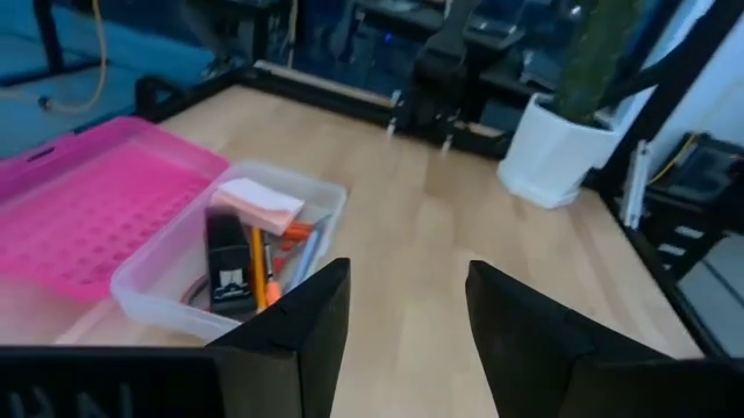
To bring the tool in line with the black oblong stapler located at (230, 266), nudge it left.
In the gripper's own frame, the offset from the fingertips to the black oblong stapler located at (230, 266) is 124 mm left, 85 mm down and 165 mm forward.
